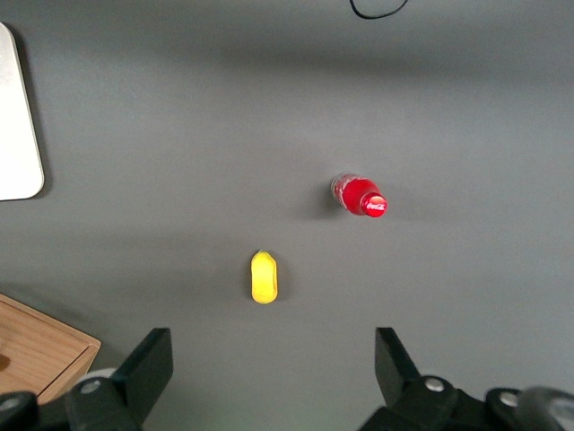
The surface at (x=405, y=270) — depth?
The camera is 0.638 m from the surface at (x=405, y=270).

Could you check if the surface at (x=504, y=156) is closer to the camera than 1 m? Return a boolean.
true

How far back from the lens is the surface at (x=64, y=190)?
I'd estimate 0.581 m.

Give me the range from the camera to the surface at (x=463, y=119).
Roughly 0.590 m.

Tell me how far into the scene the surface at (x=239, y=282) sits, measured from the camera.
The depth is 0.625 m.

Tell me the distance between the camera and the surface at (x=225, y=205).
The surface at (x=225, y=205) sits about 0.596 m away.

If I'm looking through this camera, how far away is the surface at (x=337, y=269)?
Depth: 0.630 m.

